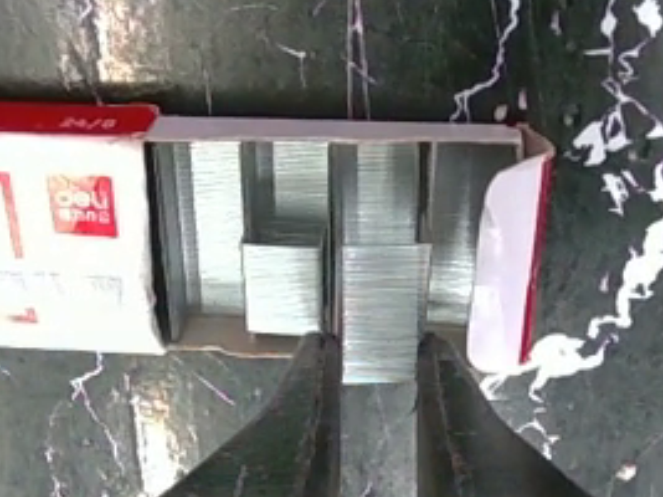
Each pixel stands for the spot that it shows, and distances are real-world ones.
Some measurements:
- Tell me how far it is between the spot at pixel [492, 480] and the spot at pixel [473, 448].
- My estimate is 0.9 cm.
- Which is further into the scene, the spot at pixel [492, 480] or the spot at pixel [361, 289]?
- The spot at pixel [361, 289] lies farther out.
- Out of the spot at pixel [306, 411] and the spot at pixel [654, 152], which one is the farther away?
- My answer is the spot at pixel [654, 152].
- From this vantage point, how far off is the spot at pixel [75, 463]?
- 19.1 cm or so.
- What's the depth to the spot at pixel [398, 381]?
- 16.0 cm or so.
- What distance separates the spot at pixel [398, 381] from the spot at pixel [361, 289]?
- Around 1.8 cm.
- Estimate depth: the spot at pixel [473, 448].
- About 9.9 cm from the camera.
